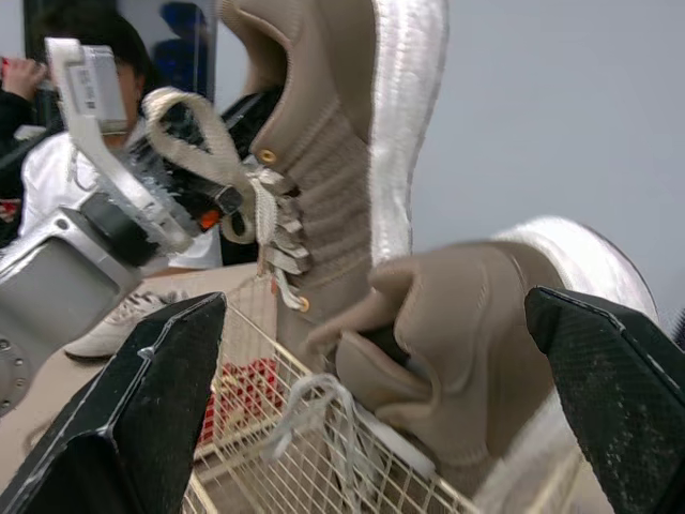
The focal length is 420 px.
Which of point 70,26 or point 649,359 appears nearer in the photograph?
point 649,359

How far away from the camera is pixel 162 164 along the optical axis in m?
0.210

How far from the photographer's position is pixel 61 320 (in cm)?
20.9

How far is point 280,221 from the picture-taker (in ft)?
0.717

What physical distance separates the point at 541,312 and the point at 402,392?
98 millimetres

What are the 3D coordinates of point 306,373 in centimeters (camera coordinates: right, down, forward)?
(-1.8, 6.0, 22.4)

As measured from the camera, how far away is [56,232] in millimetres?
202

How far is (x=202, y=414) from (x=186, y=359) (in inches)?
0.59

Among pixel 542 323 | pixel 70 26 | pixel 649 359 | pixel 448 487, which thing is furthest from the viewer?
pixel 70 26

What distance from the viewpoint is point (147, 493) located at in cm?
6.3

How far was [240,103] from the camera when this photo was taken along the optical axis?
0.231 meters

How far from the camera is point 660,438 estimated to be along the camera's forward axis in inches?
2.40

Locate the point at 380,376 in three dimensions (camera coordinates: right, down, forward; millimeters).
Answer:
(18, 52, 187)

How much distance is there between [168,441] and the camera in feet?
0.228

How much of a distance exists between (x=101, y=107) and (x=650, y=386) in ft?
0.726

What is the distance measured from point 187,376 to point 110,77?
0.173 metres

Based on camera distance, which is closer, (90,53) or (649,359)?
(649,359)

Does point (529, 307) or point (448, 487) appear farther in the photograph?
point (448, 487)

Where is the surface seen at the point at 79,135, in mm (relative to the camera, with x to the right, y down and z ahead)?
(-118, -57, 188)

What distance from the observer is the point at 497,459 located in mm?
170

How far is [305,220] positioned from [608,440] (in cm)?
16.6

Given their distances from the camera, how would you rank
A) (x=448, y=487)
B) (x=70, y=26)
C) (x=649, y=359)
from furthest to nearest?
(x=70, y=26)
(x=448, y=487)
(x=649, y=359)

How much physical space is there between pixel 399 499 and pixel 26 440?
370 mm
